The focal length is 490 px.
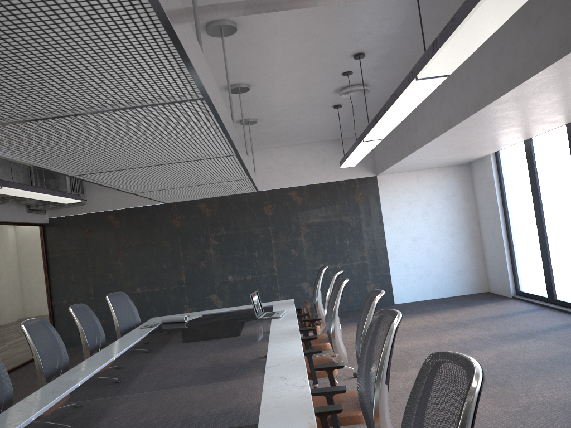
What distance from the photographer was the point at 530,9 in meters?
3.61

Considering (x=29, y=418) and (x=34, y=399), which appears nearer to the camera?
(x=29, y=418)

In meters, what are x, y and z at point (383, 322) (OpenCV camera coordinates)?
(0.48, 0.53, 2.40)

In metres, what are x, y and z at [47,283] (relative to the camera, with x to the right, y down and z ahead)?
(-4.60, 1.34, 9.55)

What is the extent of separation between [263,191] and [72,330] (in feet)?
15.0

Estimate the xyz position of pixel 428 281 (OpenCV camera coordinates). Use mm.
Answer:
(2796, 1313, 9666)

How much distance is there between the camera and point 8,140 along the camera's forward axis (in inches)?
106

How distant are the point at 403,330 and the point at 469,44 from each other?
5430 mm

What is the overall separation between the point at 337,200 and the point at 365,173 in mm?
789

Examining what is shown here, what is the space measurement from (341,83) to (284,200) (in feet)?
13.1

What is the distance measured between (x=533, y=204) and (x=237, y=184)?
4720 millimetres

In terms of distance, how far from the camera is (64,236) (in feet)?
31.7

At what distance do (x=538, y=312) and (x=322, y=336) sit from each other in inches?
149

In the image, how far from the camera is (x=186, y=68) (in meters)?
1.97

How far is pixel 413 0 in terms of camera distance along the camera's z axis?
13.1ft

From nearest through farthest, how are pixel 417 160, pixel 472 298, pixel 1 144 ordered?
1. pixel 1 144
2. pixel 417 160
3. pixel 472 298

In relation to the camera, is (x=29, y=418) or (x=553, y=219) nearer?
(x=29, y=418)

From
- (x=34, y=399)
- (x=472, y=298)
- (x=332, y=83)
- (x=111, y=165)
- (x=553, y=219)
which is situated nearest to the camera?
(x=34, y=399)

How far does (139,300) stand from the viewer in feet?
31.5

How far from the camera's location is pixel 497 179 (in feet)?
28.8

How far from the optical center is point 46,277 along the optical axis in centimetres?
953

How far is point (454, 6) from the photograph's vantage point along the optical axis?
13.8ft

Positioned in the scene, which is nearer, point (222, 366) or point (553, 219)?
point (222, 366)
